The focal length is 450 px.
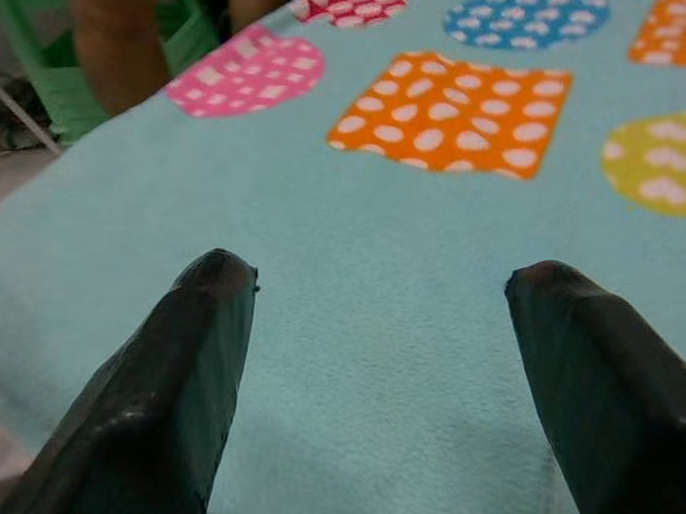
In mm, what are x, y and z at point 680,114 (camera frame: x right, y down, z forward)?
(203, -86, 268)

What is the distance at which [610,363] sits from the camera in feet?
0.210

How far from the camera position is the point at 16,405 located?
20.2cm

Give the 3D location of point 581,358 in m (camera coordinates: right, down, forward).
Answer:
(0.038, 0.016, 0.071)

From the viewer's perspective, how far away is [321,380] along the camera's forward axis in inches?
6.97

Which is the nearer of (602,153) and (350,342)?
(350,342)

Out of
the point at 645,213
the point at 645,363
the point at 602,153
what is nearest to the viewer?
the point at 645,363

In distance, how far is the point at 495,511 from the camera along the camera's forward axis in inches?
5.39

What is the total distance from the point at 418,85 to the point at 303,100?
0.086 meters

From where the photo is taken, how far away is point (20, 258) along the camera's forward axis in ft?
0.830

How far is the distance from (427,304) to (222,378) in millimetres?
131

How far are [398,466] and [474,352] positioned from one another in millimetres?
53

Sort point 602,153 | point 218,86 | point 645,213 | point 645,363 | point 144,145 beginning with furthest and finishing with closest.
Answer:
point 218,86, point 144,145, point 602,153, point 645,213, point 645,363

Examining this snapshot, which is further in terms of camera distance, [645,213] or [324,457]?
[645,213]

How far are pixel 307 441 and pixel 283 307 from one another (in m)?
0.063

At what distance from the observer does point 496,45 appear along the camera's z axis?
0.366 metres

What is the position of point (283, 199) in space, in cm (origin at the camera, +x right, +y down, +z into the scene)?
(-3.4, -3.3, 26.0)

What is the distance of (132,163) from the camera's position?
0.307m

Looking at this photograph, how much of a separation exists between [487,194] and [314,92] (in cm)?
17.4

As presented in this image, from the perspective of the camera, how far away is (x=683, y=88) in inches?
11.32

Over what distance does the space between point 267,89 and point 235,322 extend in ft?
1.026

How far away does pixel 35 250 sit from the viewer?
0.256 meters

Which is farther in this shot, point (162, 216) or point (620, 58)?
point (620, 58)
